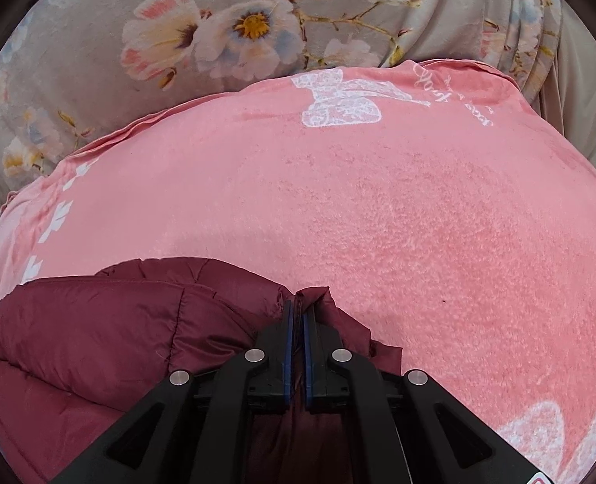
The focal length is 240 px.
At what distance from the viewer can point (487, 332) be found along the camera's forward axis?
98mm

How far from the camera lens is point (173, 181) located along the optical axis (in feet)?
0.861

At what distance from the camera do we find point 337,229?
0.168 meters

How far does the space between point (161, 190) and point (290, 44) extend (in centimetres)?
40.5

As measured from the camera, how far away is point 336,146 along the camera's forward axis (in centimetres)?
24.4

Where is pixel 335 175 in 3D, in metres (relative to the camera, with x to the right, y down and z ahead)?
(0.033, -0.060, 0.211)

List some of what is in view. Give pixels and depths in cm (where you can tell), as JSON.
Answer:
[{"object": "jacket", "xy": [104, 338]}, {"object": "grey floral bedspread", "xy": [182, 37]}, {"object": "pink blanket", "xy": [417, 221], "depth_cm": 16.0}]

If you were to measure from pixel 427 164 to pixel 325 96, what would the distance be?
0.764 ft

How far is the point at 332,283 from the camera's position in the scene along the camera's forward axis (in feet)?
0.460

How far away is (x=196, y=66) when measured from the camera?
357mm

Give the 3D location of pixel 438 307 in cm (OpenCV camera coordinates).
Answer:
(7.9, 3.6, 11.6)

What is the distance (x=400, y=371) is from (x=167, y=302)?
134mm

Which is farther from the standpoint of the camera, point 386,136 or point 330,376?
point 386,136

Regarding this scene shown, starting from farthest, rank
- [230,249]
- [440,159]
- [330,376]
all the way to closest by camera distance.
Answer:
[440,159] → [230,249] → [330,376]

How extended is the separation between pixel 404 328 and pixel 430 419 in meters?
0.071

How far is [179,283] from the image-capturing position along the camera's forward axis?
0.459 ft

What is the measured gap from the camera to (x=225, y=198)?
0.217m

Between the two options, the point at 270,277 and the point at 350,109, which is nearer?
the point at 270,277
